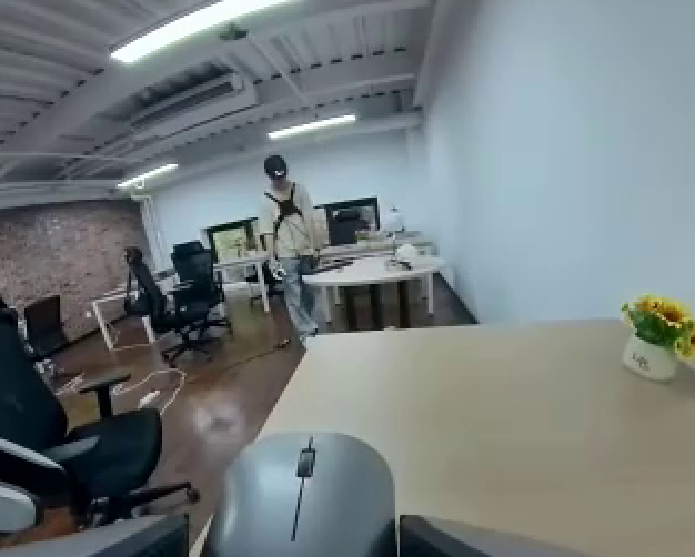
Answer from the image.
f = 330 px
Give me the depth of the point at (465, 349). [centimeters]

Approximately 88.8 centimeters

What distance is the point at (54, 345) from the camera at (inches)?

Approximately 112.2 inches

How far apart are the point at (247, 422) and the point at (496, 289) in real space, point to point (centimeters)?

Approximately 203.0 centimeters

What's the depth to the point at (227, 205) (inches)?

Approximately 249.3 inches

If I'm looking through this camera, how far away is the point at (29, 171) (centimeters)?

Approximately 427.5 centimeters

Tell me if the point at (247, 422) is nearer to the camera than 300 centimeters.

Yep

